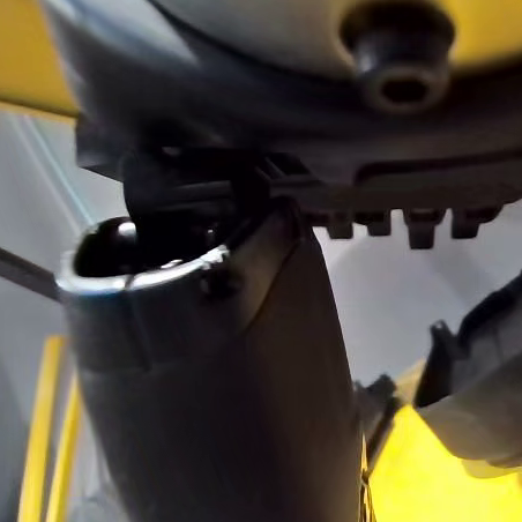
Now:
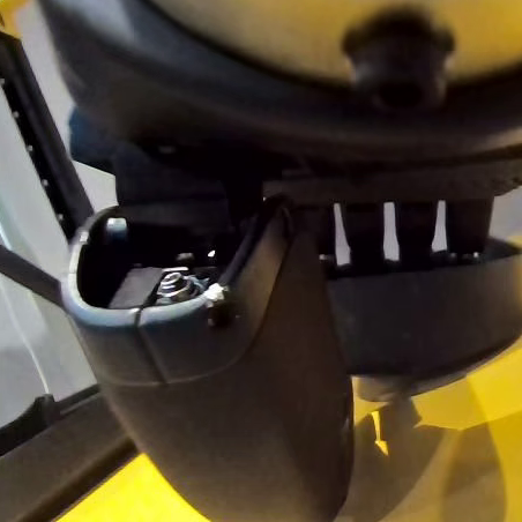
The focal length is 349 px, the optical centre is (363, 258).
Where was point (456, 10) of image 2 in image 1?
moved
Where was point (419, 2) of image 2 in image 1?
moved
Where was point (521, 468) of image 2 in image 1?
out of view
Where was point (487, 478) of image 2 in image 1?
out of view
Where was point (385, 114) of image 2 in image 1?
on the gripper
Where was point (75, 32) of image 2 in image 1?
on the gripper
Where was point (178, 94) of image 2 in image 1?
on the gripper
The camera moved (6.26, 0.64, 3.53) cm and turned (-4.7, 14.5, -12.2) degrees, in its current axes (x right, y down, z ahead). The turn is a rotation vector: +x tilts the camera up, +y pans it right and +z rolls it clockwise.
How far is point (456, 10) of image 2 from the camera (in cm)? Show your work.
Match in image 1: it moved, so can't triangulate
Estimated depth ≈ 4.8 cm
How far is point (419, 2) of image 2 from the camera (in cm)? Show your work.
Match in image 1: it moved, so can't triangulate
Estimated depth ≈ 4.7 cm
